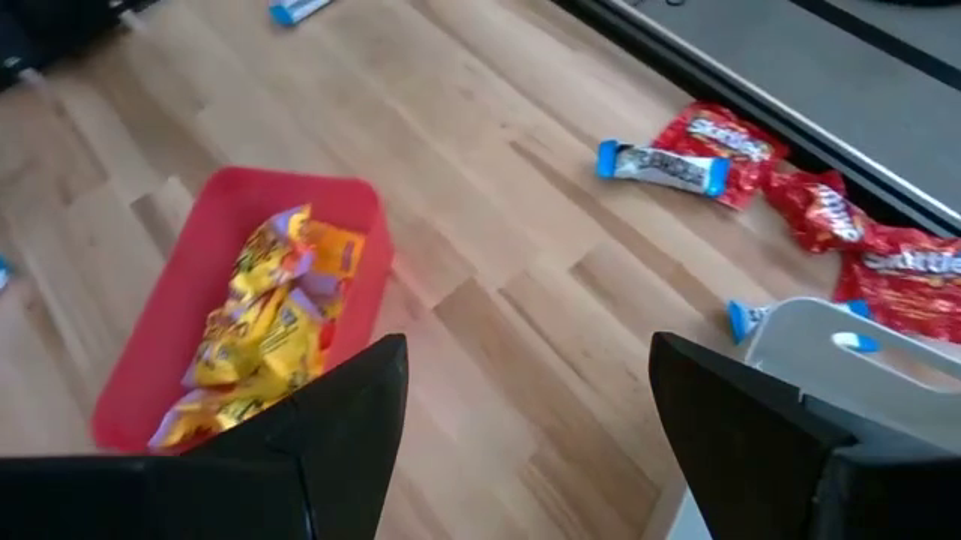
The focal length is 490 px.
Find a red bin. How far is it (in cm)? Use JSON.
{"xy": [245, 195], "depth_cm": 34.2}
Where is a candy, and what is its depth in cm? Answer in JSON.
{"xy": [706, 134], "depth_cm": 37.0}
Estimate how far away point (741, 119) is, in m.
0.375
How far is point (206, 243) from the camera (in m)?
0.327
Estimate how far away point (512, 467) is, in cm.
30.0
